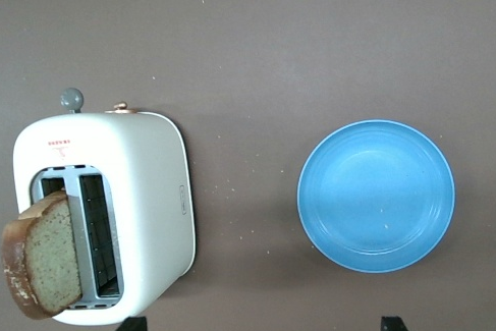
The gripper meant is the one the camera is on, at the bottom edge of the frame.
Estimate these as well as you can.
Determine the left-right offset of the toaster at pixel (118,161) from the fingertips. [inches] The left/right gap between the gripper fingers and the toaster at pixel (118,161) measures 6.3 in to the left.
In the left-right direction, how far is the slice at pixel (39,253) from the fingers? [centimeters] Lining my fingers up with the slice at pixel (39,253) takes a sideways move of 21.6 cm to the left.
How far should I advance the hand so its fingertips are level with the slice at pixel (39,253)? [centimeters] The gripper's remaining advance to be level with the slice at pixel (39,253) is 18.6 cm.
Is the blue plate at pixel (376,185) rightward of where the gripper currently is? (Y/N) Y
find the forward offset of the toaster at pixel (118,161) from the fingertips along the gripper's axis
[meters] The toaster at pixel (118,161) lies ahead of the gripper tips, along the gripper axis, by 0.229 m.
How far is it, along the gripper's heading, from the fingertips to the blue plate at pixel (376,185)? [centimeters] For the fingertips to be even with the blue plate at pixel (376,185), the arm must advance 35.7 cm.
